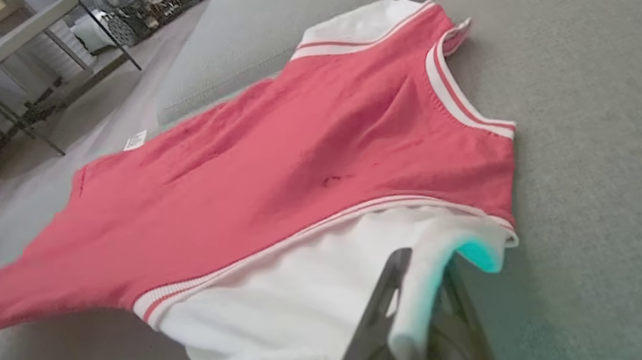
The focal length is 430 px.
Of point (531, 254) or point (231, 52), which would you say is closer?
point (531, 254)

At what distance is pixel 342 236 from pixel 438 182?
6.2 centimetres

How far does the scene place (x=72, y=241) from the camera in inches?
14.30

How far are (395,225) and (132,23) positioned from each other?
353.3cm

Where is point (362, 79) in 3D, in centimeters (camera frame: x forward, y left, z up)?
(33.7, -3.2, 7.6)

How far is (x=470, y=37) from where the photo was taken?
341 millimetres

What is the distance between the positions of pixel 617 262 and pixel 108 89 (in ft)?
9.57

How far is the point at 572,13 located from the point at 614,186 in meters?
0.17

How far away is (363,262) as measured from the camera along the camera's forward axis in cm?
16.0

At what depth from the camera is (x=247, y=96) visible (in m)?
0.43

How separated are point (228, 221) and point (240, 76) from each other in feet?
1.62

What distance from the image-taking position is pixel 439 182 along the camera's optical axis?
209mm

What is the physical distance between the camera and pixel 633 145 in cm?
19.4

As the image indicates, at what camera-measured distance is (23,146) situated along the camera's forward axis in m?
2.77

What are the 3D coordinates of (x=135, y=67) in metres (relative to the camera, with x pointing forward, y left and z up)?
(2.799, 1.032, 0.632)

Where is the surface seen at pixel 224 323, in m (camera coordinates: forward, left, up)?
(0.167, 0.036, -0.054)

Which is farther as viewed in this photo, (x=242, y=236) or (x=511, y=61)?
(x=511, y=61)

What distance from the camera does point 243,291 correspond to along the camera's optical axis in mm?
177

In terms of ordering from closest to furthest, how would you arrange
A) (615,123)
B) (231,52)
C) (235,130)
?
1. (615,123)
2. (235,130)
3. (231,52)

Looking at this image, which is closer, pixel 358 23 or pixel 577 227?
pixel 577 227

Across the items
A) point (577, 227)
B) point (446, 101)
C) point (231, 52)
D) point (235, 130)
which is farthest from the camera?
point (231, 52)

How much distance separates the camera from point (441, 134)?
9.98 inches

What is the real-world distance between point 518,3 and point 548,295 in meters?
0.27
